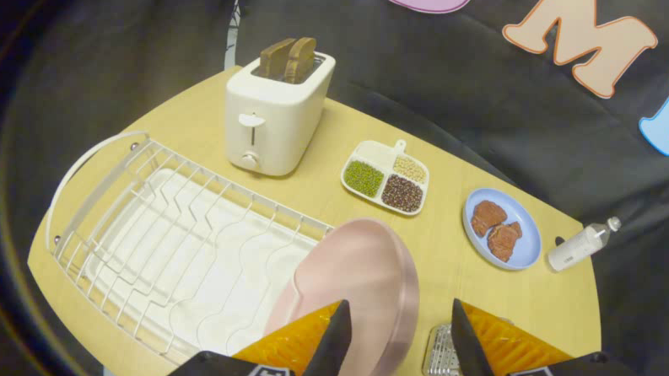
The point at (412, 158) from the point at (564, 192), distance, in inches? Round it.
approximately 22 inches
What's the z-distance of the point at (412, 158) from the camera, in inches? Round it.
approximately 23 inches
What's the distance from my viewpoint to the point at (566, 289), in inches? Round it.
approximately 17 inches
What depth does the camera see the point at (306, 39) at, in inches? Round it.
approximately 17 inches
